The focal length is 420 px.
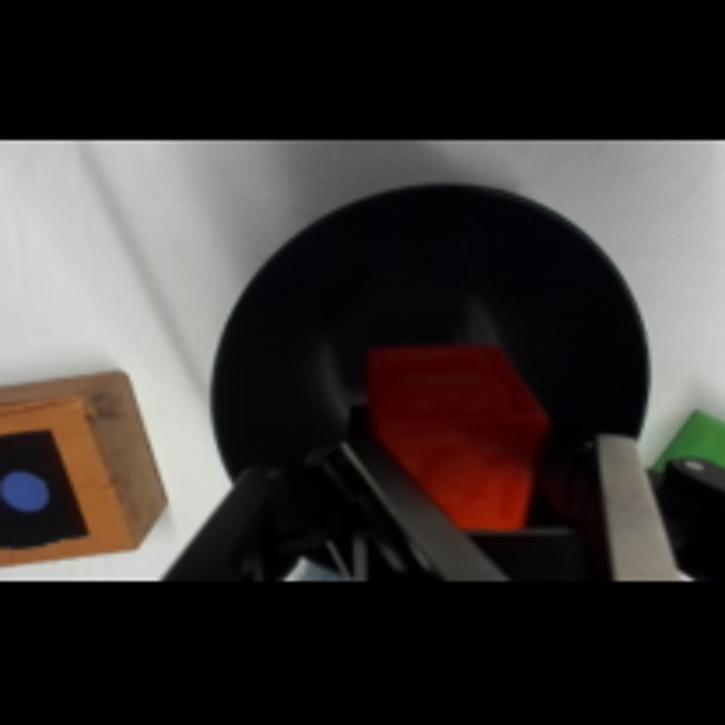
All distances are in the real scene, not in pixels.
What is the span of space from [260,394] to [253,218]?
8.6 cm

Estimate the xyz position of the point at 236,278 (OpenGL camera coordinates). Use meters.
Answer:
(-0.064, 0.042, -0.215)

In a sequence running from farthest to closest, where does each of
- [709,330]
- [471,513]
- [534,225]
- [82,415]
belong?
1. [709,330]
2. [82,415]
3. [534,225]
4. [471,513]

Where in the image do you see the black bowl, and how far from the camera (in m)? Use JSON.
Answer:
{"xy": [288, 344], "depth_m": 0.204}

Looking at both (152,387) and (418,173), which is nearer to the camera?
(418,173)

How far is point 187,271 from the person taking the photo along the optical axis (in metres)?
0.214

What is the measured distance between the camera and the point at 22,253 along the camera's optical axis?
21.1 centimetres

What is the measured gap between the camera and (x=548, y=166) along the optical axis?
19.9 centimetres

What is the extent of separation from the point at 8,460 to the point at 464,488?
0.213 metres

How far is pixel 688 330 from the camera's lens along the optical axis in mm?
221

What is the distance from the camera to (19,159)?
19.9 centimetres

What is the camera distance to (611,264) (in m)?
0.151

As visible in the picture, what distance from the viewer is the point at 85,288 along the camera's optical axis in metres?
0.216

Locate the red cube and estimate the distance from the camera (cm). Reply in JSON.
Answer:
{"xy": [453, 429], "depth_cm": 11.6}

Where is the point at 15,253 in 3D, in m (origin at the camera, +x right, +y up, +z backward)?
(-0.172, 0.054, -0.211)

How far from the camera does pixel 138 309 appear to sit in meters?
0.219

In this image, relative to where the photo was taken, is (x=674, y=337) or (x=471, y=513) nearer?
(x=471, y=513)

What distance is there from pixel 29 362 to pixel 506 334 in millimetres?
251

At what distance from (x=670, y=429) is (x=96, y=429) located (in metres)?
0.302
